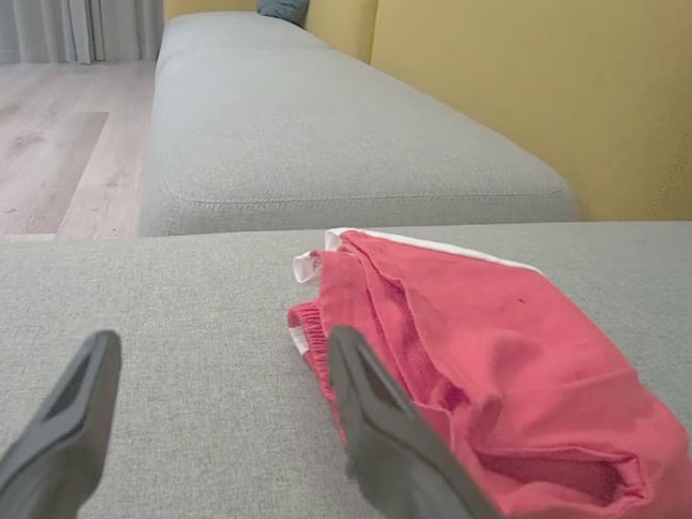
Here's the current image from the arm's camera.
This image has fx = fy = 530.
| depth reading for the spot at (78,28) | 313 cm |
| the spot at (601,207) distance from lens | 78 cm |
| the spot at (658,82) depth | 71 cm |
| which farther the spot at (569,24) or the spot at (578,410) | the spot at (569,24) |
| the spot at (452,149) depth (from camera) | 76 cm |
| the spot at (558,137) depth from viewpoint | 85 cm |
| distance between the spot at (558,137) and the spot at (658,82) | 16 cm |
